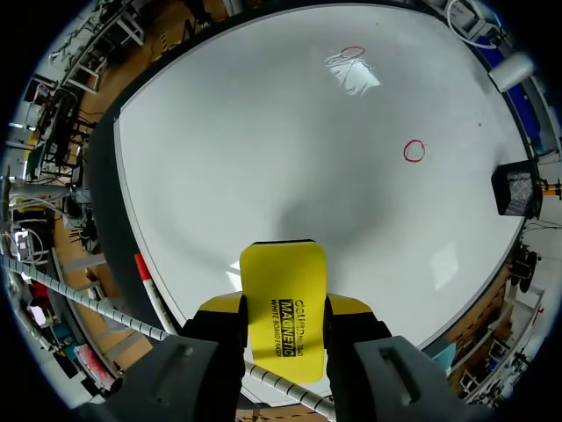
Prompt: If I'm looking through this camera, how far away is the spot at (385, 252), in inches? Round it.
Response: 7 inches.

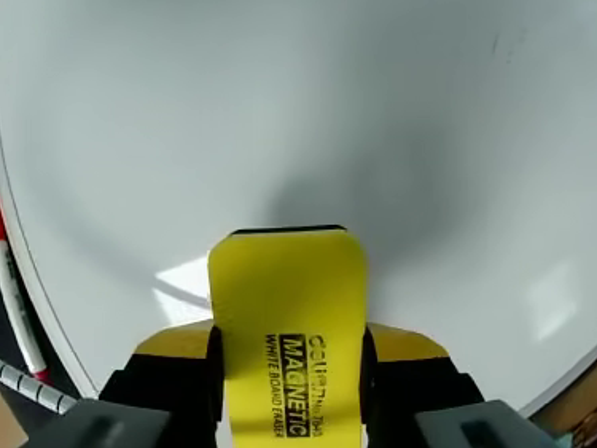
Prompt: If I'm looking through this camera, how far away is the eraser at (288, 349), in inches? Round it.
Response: 4 inches.

